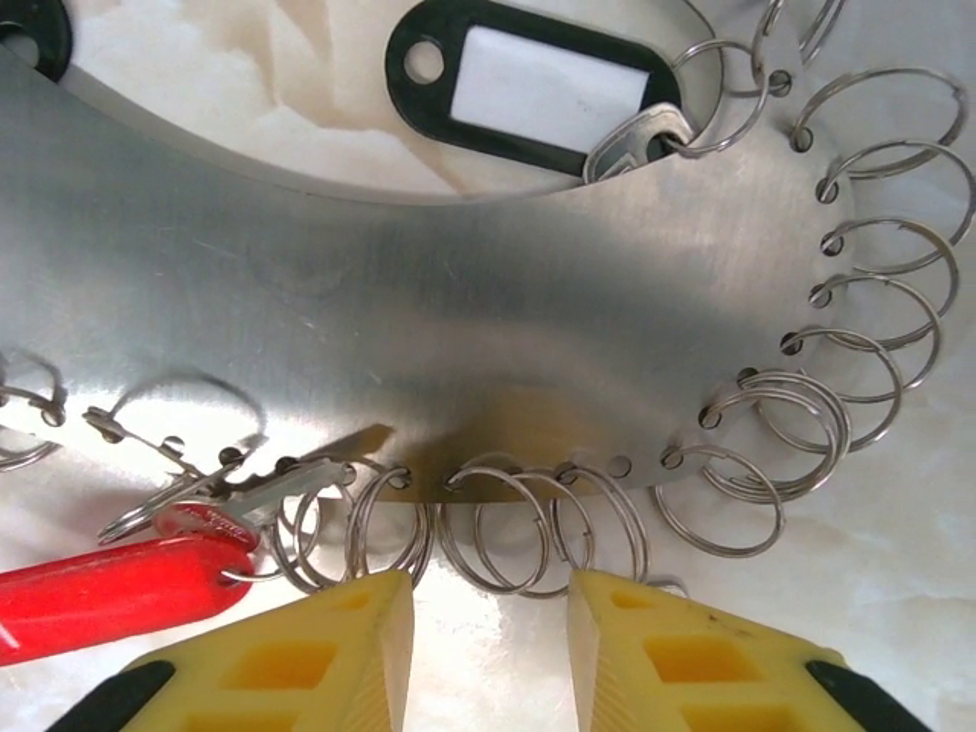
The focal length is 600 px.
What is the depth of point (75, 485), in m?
0.11
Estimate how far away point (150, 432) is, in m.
0.10
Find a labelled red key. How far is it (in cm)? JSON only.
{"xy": [119, 593], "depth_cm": 10.0}
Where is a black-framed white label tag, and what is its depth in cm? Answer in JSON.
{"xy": [516, 84], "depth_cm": 9.7}
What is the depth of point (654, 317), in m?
0.11
